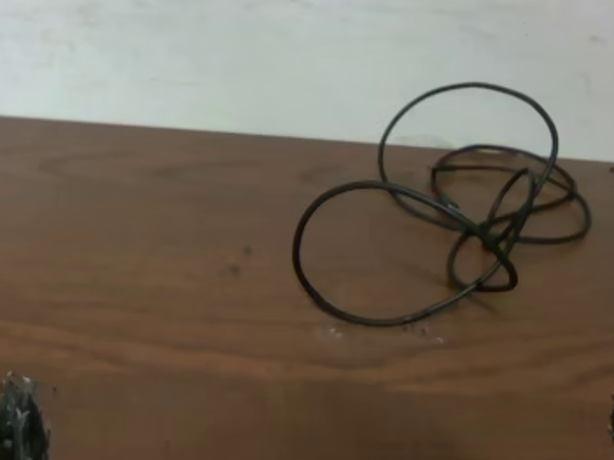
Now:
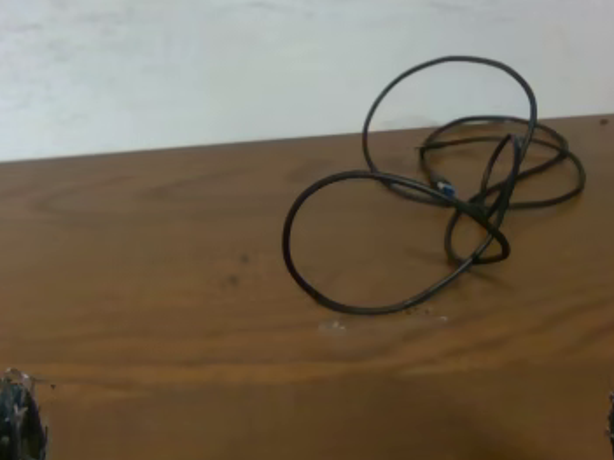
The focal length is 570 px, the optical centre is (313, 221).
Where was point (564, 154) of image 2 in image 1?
[572, 196]
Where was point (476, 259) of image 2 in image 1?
[480, 286]
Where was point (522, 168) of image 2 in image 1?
[534, 203]
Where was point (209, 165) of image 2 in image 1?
[221, 152]
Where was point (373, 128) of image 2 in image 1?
[390, 141]
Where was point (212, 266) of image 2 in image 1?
[215, 254]
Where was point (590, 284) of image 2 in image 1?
[586, 327]
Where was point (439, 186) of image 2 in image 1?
[451, 208]
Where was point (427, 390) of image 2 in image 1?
[417, 409]
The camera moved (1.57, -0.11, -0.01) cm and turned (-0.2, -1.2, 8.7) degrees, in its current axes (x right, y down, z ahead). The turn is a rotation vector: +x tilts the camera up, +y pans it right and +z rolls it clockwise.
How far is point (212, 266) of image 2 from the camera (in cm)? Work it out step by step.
In image 1: (215, 254)
Lens distortion: small
Without the rotation = (215, 254) rotated by (0.2, 1.2, -8.7) degrees = (233, 265)
Shift in x = 233 - 212 = 21 px
Pixels from centre = 233 - 313 = -80 px
Depth = (focal length * move right - pixels from centre * move ahead) / shift = (570 * 1.57 - (-80) * (-0.01)) / 21 = (894.9 - 0.8) / 21 = 894.1 / 21 = 42.6 cm
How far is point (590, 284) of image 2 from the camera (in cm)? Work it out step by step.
In image 1: (586, 327)
Lens distortion: small
Without the rotation = (586, 327) rotated by (0.2, 1.2, -8.7) degrees = (614, 282)
Shift in x = 614 - 590 = 24 px
Pixels from centre = 614 - 313 = 301 px
Depth = (focal length * move right - pixels from centre * move ahead) / shift = (570 * 1.57 - 301 * (-0.01)) / 24 = (894.9 - (-3.01)) / 24 = 897.91 / 24 = 37.4 cm
